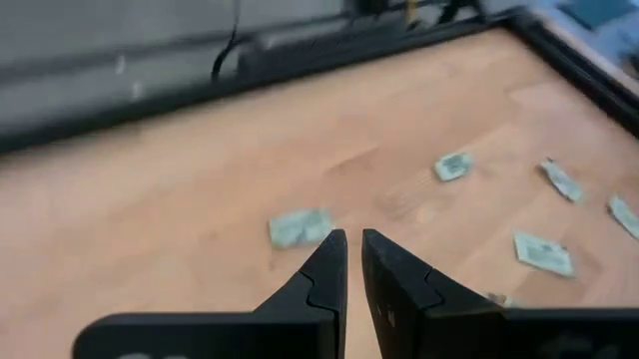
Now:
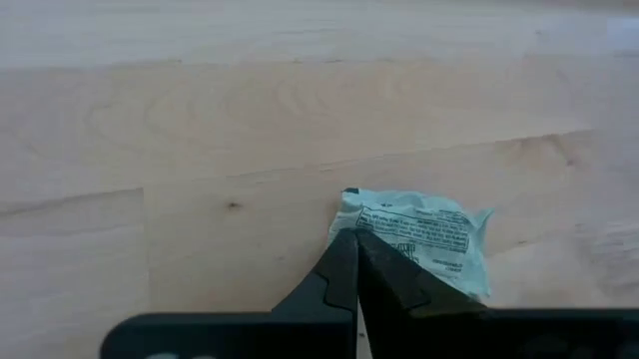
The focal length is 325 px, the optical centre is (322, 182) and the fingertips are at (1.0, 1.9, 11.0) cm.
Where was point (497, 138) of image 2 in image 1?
[325, 167]
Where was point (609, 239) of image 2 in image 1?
[390, 197]
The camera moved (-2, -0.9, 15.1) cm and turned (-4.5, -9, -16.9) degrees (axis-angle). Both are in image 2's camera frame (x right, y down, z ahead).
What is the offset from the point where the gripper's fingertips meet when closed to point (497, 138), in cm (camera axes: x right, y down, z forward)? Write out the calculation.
Same point in image 1: (325, 167)
Lens distortion: small
Corrected for the turn = (325, 167) rotated by (4.5, 9, 16.9) degrees = (384, 150)
Shift in x = 384 − 497 = -113 px
Pixels from centre = 384 − 322 = 62 px
Depth = (focal length × move right − pixels from centre × move ahead) / shift = (325 × (-2) − 62 × 15.1) / (-113) = (-650 − 936.2) / (-113) = -1586.2 / (-113) = 14.0 cm
Right of the camera = (x − centre x) × depth / focal length = (497 − 322) × 14.0 / 325 = 7.5 cm
Down from the camera = (y − centre y) × depth / focal length = (138 − 182) × 14.0 / 325 = -1.9 cm
Offset = (right, down, depth) − fingertips = (7.5, -1.9, 14.0) − (1.0, 1.9, 11.0) = (6.5, -3.8, 3.0) cm
Is that point where the fingertips would close? no
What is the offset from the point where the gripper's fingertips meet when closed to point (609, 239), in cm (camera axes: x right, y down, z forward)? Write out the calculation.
Same point in image 1: (390, 197)
Lens distortion: small
Corrected for the turn = (390, 197) rotated by (4.5, 9, 16.9) degrees = (441, 200)
Shift in x = 441 − 609 = -168 px
Pixels from centre = 441 − 322 = 119 px
Depth = (focal length × move right − pixels from centre × move ahead) / shift = (325 × (-2) − 119 × 15.1) / (-168) = (-650 − 1796.9) / (-168) = -2446.9 / (-168) = 14.6 cm
Right of the camera ≈ 13.1 cm
Down from the camera ≈ 2.6 cm
Offset = (right, down, depth) − fingertips = (13.1, 2.6, 14.6) − (1.0, 1.9, 11.0) = (12.1, 0.7, 3.6) cm
Is that point where the fingertips would close? no
